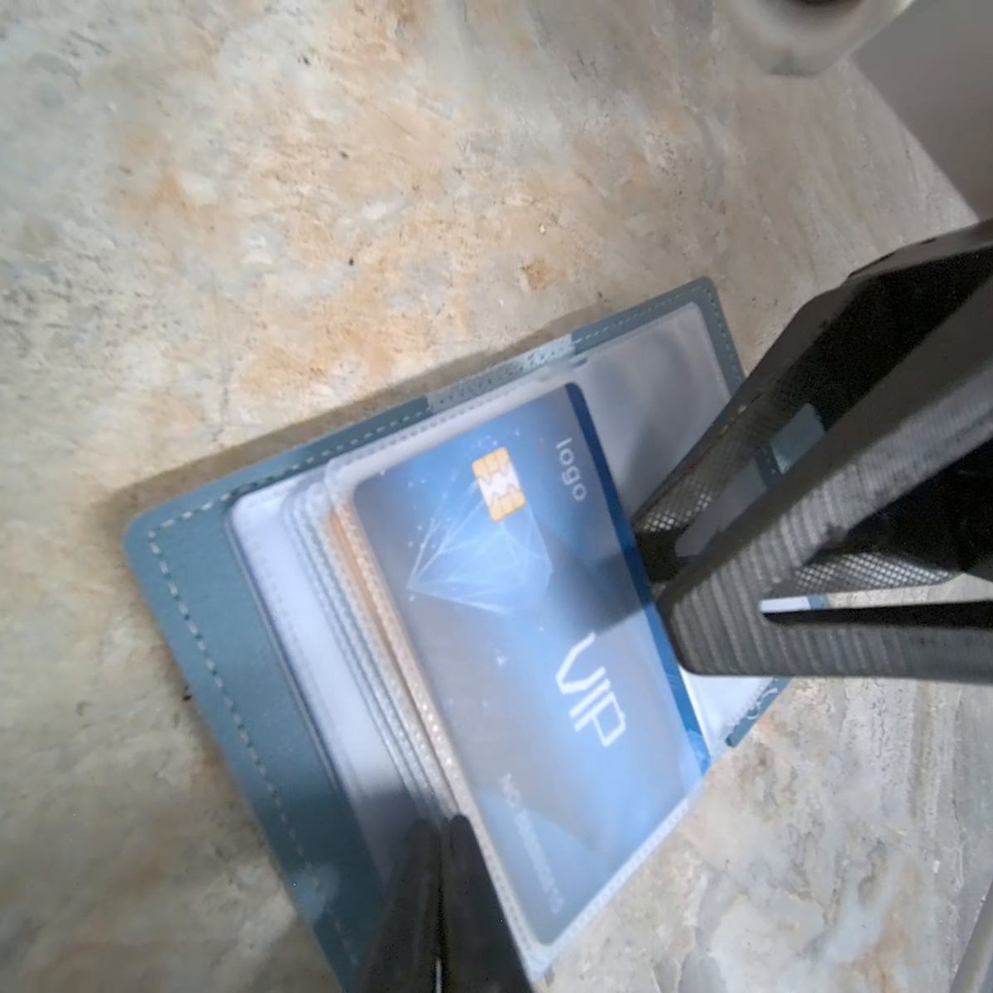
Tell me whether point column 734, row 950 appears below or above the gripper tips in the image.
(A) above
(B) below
(B) below

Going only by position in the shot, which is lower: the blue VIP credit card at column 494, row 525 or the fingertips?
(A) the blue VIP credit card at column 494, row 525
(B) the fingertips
(B) the fingertips

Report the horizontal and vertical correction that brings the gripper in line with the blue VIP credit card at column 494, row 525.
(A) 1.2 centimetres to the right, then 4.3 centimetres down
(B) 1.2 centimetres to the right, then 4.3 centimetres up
(B) 1.2 centimetres to the right, then 4.3 centimetres up

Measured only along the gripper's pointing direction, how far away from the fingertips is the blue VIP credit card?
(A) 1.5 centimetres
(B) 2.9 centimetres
(B) 2.9 centimetres

